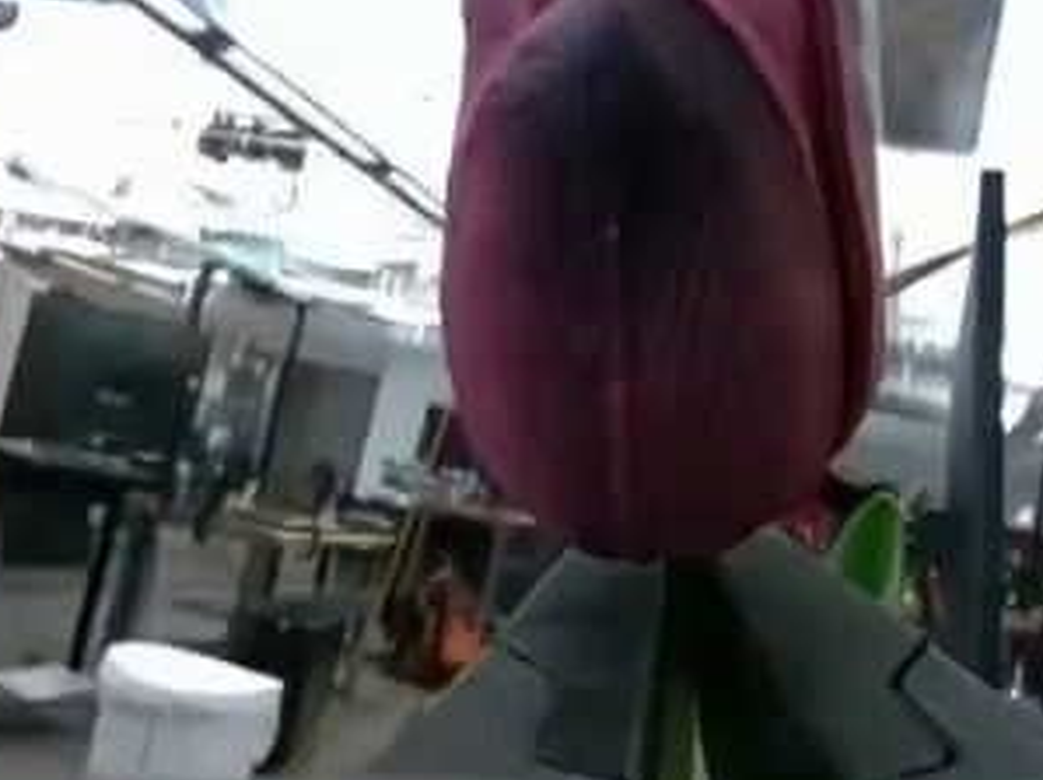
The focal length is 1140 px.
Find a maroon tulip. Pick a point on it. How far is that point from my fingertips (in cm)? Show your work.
Where the fingertips would meet: pixel (678, 548), depth ≈ 11.0 cm
Maroon tulip: pixel (659, 306), depth ≈ 7.3 cm
Ahead = object depth - fingertip depth = 7.3 - 11.0 = -3.7 cm
Right of the fingertips ≈ -0.5 cm
Down from the fingertips ≈ -2.2 cm
Distance = sqrt(ahead^2 + right^2 + down^2) = sqrt((-3.7)^2 + (-0.5)^2 + (-2.2)^2) = 4.3 cm
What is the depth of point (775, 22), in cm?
7.8
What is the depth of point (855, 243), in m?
0.078
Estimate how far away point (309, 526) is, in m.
4.822
